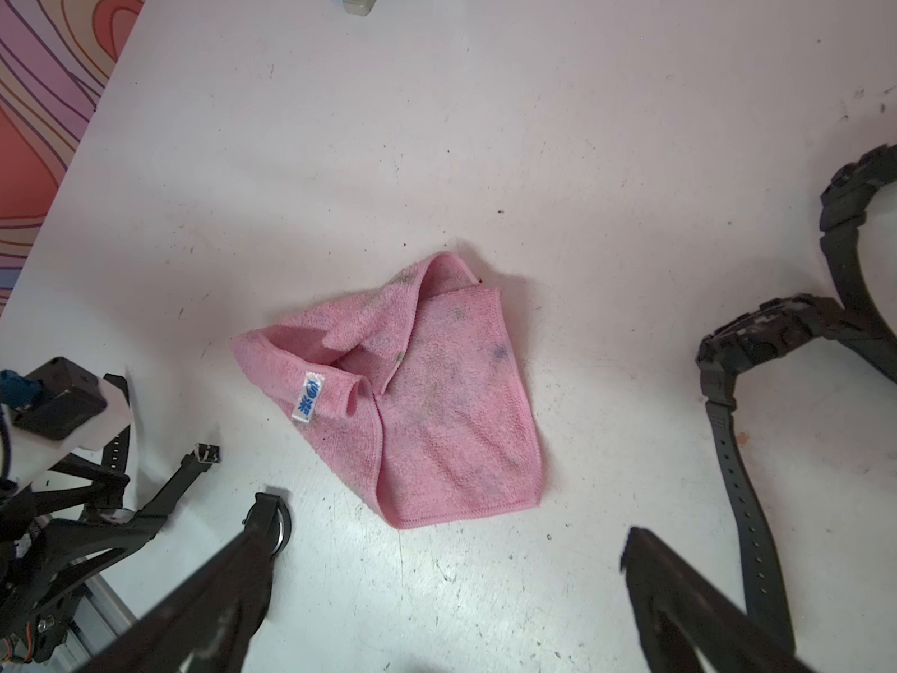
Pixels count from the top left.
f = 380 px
> Please report the distance between the fingertips and the cloth at (430,396). Give it in cm. Use a full sentence.
Measured at the fingertips, my distance to the cloth at (430,396) is 17.1 cm.
